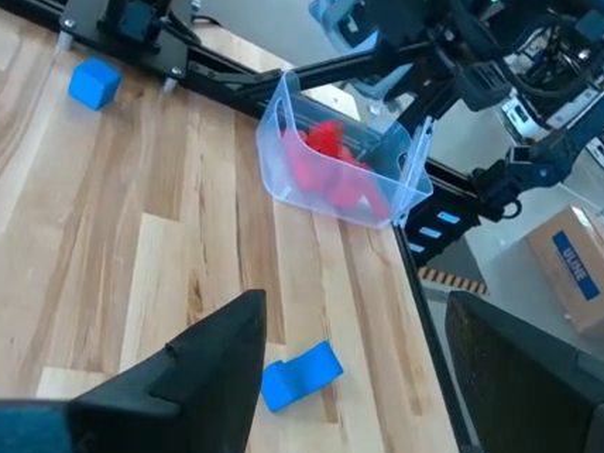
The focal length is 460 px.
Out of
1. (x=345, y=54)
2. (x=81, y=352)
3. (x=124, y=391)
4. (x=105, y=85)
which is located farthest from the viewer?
(x=345, y=54)

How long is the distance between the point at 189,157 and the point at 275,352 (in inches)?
8.45

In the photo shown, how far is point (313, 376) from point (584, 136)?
1.879 feet

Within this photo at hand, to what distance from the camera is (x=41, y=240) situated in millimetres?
330

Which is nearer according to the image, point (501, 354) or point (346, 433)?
point (501, 354)

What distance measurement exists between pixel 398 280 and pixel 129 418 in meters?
0.51

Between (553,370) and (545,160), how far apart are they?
0.73 m

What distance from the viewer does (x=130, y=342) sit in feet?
1.05

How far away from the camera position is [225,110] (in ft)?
1.81

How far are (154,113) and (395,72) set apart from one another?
307 mm

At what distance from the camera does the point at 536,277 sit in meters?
3.00

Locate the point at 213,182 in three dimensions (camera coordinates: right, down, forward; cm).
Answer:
(-8.8, -4.4, 46.4)

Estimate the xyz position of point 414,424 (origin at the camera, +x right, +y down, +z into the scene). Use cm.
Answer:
(10.3, 18.1, 41.1)

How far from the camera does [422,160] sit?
1.944 feet

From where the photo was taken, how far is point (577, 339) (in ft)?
9.04

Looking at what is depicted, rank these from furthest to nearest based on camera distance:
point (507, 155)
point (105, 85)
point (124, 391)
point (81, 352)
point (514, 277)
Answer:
point (514, 277) > point (507, 155) > point (105, 85) > point (81, 352) > point (124, 391)

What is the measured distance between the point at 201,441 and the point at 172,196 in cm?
38.0

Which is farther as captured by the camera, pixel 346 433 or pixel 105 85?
pixel 105 85

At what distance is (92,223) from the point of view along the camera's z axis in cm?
36.1

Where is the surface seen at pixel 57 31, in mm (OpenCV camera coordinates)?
(-246, -196, 472)

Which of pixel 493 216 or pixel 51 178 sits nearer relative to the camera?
pixel 51 178

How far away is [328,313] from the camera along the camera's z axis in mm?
437

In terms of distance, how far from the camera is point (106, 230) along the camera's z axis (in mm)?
364
